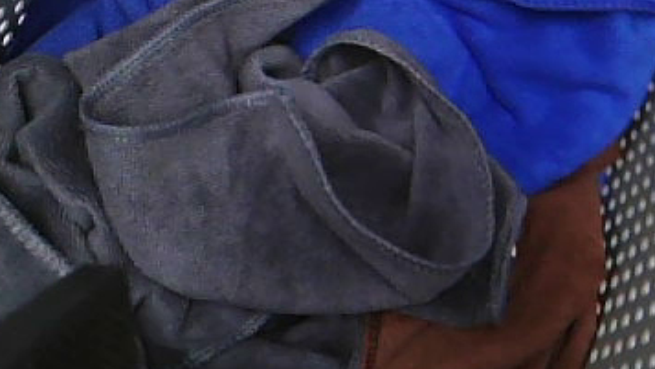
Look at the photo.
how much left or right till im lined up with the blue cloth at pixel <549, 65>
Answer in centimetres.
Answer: About 5.3 centimetres to the right.
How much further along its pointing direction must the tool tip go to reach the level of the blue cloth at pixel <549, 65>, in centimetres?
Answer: Something like 27.3 centimetres.
